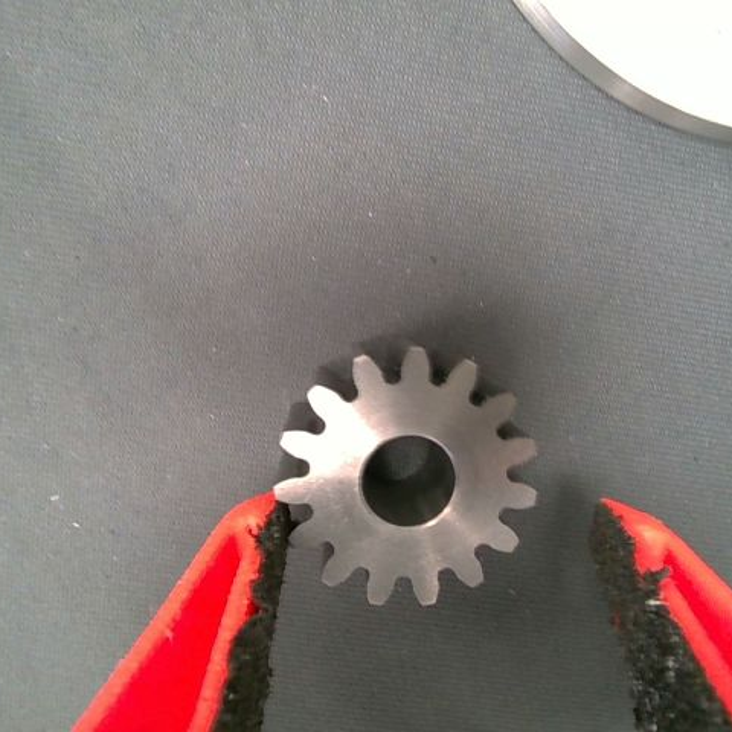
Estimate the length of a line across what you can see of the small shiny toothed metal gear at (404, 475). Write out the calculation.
Actual span ~ 3.3 cm
Endpoints: (404, 356), (404, 575)
Apparent span = 575 - 356 = 219 px
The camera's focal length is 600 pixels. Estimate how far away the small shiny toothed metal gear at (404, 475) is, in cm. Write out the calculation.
Distance = focal length * actual span / apparent span = 600 * 3.3 / 219 = 9.0 cm
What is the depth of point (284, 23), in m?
0.100
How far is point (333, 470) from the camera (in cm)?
8.9
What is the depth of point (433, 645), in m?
0.118
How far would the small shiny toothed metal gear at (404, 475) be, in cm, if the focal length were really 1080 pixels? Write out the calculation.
Distance = focal length * actual span / apparent span = 1080 * 3.3 / 219 = 16.3 cm
